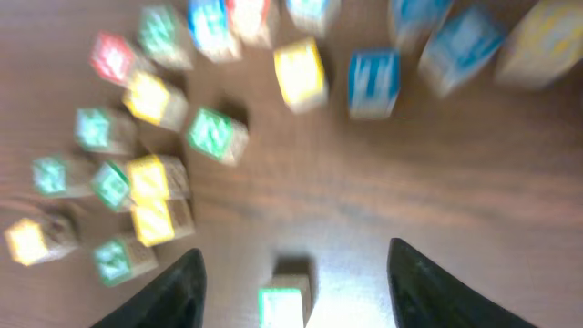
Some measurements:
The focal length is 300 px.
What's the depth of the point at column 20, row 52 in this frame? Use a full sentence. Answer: The camera is separated from the point at column 20, row 52 by 0.331 m.
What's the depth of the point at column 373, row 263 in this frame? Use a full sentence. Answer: The camera is separated from the point at column 373, row 263 by 0.214 m.
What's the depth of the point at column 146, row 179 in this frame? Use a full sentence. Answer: The camera is separated from the point at column 146, row 179 by 0.236 m.
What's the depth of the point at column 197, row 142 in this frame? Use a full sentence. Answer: The camera is separated from the point at column 197, row 142 by 0.227 m.
